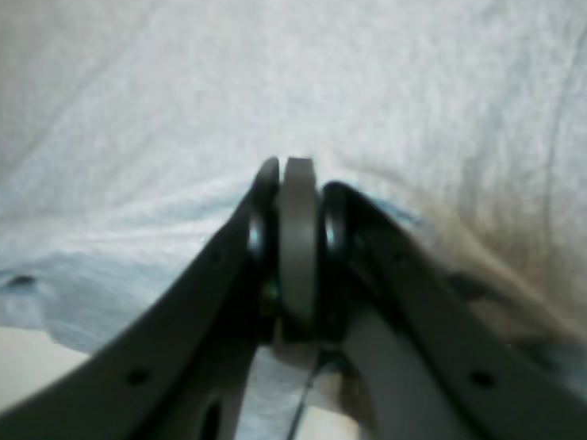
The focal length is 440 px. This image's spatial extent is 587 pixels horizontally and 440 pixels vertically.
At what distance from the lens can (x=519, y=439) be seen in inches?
1.87

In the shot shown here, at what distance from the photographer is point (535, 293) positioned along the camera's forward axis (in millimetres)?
138

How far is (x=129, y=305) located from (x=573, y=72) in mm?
226

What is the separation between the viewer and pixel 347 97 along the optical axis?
0.194 m

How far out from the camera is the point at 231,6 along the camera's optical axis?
23.3 centimetres

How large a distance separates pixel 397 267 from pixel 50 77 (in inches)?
12.71

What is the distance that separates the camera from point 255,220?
0.092 meters

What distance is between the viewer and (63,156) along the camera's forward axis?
297 mm

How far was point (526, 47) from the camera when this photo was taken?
0.158 metres

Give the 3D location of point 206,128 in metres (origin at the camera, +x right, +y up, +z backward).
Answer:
(-0.046, 0.049, -0.234)

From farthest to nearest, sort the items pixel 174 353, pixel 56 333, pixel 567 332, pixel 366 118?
pixel 56 333
pixel 366 118
pixel 567 332
pixel 174 353

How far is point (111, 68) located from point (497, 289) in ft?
0.851

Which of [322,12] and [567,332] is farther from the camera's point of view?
[322,12]

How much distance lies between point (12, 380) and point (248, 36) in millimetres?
265

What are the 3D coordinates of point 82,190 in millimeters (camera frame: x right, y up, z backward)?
(-134, 19, -281)

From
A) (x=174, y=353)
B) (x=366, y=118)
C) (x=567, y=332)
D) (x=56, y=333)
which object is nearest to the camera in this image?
(x=174, y=353)

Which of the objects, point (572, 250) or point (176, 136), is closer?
point (572, 250)

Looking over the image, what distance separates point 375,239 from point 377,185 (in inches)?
3.78

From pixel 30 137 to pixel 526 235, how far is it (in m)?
0.327

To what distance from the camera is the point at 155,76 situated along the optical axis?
25.8 cm

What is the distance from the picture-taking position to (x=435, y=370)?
5.9 centimetres

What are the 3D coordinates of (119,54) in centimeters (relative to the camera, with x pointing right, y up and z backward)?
(-10.9, 10.4, -27.8)
